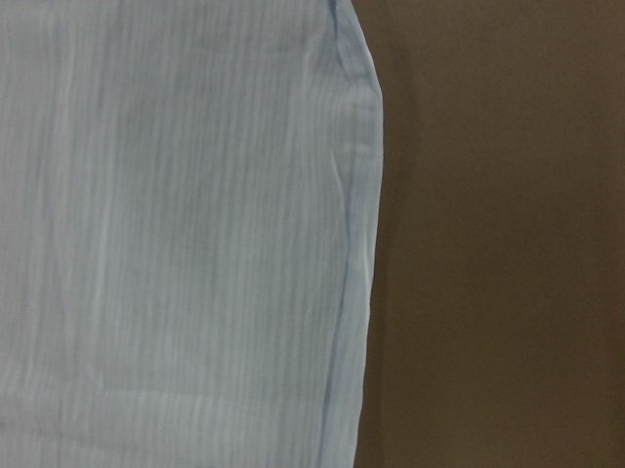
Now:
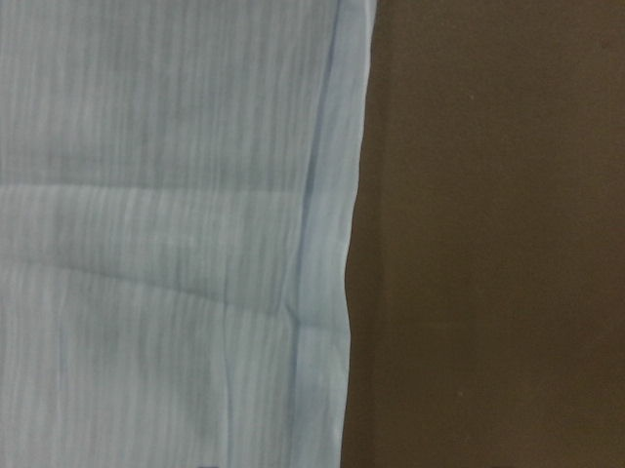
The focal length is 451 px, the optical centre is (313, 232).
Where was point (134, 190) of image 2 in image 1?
[200, 397]
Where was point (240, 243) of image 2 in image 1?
[276, 440]
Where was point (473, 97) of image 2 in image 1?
[448, 337]
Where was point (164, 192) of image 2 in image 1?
[222, 399]
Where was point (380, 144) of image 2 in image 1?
[379, 370]
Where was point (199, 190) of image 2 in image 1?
[247, 399]
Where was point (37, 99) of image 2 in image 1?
[133, 329]
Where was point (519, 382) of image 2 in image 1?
out of view
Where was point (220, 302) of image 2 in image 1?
out of view
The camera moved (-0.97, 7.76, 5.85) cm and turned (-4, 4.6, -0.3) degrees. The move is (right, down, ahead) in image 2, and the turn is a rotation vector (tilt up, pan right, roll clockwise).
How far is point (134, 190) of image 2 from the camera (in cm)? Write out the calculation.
In image 1: (200, 397)
Lens distortion: small
Corrected for the turn = (200, 397) rotated by (4, -4.6, 0.3) degrees = (163, 365)
Disparity in y = 365 - 190 = 175 px
Pixels from centre = 365 - 232 = 133 px
Depth = (focal length · move down - pixels from centre · move ahead) / disparity = (451 · 7.76 - 133 · 5.85) / 175 = (3499.76 - 778.05) / 175 = 2721.71 / 175 = 15.6 cm
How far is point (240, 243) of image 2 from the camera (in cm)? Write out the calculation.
In image 1: (276, 440)
Lens distortion: small
Corrected for the turn = (276, 440) rotated by (4, -4.6, 0.3) degrees = (240, 404)
Disparity in y = 404 - 243 = 161 px
Pixels from centre = 404 - 232 = 172 px
Depth = (focal length · move down - pixels from centre · move ahead) / disparity = (451 · 7.76 - 172 · 5.85) / 161 = (3499.76 - 1006.2) / 161 = 2493.56 / 161 = 15.5 cm
